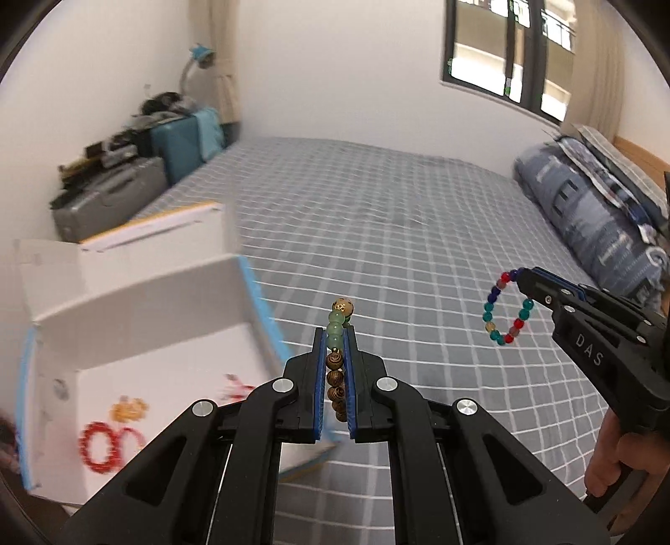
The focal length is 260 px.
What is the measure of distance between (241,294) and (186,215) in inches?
10.10

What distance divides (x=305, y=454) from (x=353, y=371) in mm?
104

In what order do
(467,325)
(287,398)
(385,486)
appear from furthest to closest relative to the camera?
(467,325) > (385,486) > (287,398)

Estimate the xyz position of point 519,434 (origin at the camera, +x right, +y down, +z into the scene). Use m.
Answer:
(0.247, 0.210, 0.224)

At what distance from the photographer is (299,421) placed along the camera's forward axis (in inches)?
2.65

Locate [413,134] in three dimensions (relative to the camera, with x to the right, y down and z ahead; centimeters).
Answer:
(37.3, -65.3, 102.4)

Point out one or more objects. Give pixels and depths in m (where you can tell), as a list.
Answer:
- grey checked bed [398, 235]: 0.604 m
- wooden bead bracelet [336, 380]
- open white box [138, 319]: 0.256 m

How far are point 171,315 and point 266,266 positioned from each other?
0.216 m

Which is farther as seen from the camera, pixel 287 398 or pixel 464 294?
pixel 464 294

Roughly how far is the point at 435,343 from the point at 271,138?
3.844 feet

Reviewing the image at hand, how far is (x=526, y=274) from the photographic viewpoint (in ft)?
0.485

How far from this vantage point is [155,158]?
71.6cm

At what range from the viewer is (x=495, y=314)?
0.402 metres

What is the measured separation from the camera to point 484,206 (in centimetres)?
81.2

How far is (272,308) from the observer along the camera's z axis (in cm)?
38.5

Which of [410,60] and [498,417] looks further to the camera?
[410,60]

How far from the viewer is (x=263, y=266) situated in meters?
0.468

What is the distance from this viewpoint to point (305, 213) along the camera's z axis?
2.159 ft
